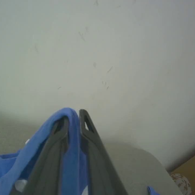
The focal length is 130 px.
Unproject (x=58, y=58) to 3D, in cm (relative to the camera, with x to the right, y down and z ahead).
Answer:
(-13.2, -12.8, 42.8)

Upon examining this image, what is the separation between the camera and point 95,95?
0.54 m

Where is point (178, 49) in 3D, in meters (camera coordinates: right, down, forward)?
(0.299, -0.180, 0.527)

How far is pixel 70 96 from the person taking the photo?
518 millimetres

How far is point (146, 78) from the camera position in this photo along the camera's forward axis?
555 mm

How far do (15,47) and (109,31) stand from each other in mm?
297

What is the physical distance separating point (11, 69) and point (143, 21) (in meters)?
0.46

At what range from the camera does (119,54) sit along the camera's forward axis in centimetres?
47.3

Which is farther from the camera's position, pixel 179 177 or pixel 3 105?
pixel 179 177

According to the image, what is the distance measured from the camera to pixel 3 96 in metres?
0.45

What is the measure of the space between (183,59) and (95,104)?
0.39 m

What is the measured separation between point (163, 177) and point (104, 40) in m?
0.59

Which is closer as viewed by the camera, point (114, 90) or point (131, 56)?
point (131, 56)

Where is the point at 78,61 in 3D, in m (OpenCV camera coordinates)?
(-0.065, -0.123, 0.449)

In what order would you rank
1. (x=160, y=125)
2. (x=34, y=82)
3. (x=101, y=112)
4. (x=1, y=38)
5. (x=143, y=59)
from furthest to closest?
(x=160, y=125) > (x=101, y=112) > (x=143, y=59) > (x=34, y=82) > (x=1, y=38)

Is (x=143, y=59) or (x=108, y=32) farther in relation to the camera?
(x=143, y=59)

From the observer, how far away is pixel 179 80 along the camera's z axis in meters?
0.61

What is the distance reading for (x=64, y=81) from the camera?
0.48 m

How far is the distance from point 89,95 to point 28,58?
0.849ft

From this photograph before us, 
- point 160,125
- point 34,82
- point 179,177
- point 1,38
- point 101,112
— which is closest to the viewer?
point 1,38

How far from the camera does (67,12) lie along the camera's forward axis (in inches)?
14.49

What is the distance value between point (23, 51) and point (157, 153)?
93.5 centimetres

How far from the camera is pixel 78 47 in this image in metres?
0.42
